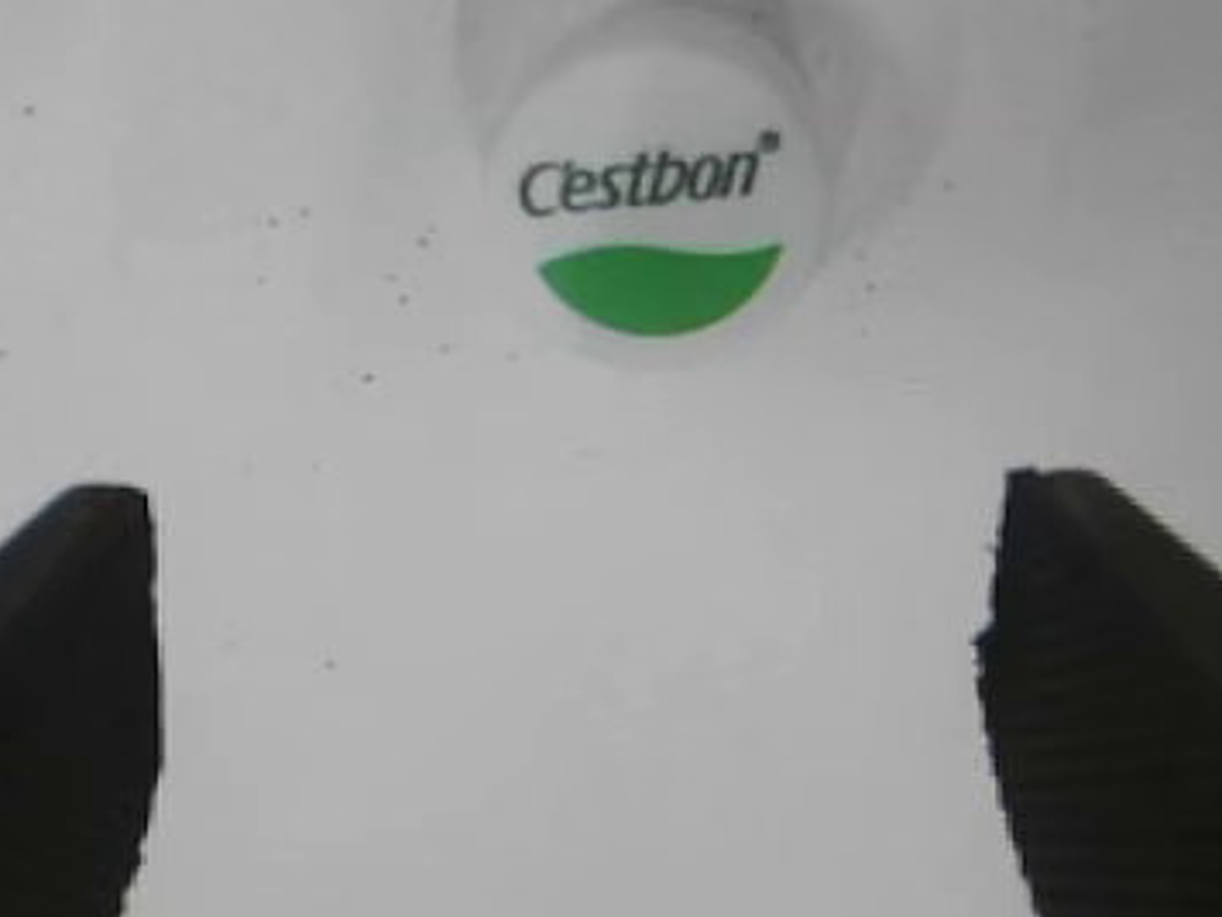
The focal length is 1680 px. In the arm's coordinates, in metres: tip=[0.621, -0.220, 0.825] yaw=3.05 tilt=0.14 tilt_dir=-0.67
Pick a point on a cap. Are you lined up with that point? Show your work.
Cap: pixel (657, 190)
Spot straight below the gripper: (613, 425)
Error right in the picture ≈ 0.004 m
Error up in the picture ≈ 0.025 m
Picture right, in the arm's axes = (cos(yaw), sin(yaw)) = (cos(3.05), sin(3.05)) = (-0.996, 0.091)
Picture up, in the arm's axes = (-sin(yaw), cos(yaw)) = (-0.091, -0.996)
Move = error right × picture right + error up × picture up = 0.004 × (-0.996, 0.091) + 0.025 × (-0.091, -0.996) = (-0.006, -0.025) m
New position = tip + move = (0.621, -0.220) + (-0.006, -0.025) = (0.615, -0.245) m
Distance to move = √((-0.006)² + (-0.025)²) = 0.026 m
Lined up (within 0.02 m)? 0.026 ≥ 0.02, so no
